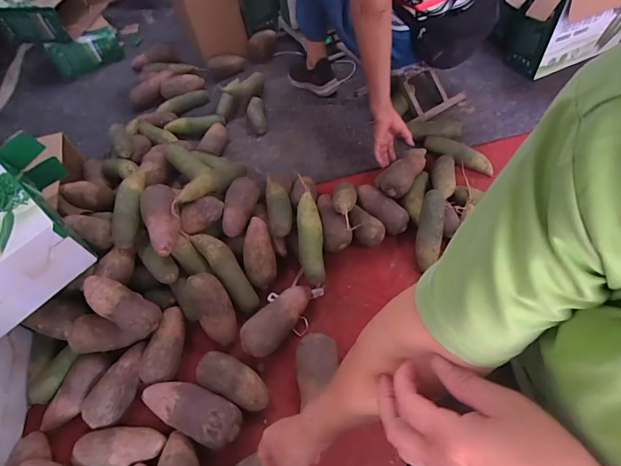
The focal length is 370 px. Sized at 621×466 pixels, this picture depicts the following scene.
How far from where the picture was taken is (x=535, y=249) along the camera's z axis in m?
0.194

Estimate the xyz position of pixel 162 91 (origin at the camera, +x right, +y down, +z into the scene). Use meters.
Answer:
(-0.549, -0.524, 1.352)

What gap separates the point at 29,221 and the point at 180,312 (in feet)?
1.067

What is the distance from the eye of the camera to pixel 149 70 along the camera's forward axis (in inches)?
58.96

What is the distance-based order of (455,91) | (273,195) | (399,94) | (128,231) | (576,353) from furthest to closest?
(455,91)
(399,94)
(273,195)
(128,231)
(576,353)

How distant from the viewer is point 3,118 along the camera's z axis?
4.652 ft

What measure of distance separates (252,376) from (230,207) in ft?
1.208

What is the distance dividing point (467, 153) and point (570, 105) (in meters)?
0.873

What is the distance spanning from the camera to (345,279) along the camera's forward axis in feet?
2.745

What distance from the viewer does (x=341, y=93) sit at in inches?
49.83

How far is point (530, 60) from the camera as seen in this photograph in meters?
1.205

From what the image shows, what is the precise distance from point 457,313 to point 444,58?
84.5cm

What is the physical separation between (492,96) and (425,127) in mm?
314

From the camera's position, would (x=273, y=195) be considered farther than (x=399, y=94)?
No

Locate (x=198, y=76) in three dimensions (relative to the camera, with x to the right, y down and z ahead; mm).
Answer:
(-419, -590, 1374)

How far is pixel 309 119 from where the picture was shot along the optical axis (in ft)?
3.916

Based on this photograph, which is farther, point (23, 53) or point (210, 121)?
point (23, 53)

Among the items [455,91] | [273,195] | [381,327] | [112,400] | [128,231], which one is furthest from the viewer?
[455,91]

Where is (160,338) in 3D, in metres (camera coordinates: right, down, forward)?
(-0.300, 0.211, 0.730)

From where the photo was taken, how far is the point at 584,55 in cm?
123.1

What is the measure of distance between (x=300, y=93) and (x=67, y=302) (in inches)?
37.89

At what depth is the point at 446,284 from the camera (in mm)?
248

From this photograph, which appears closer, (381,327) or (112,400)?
(381,327)
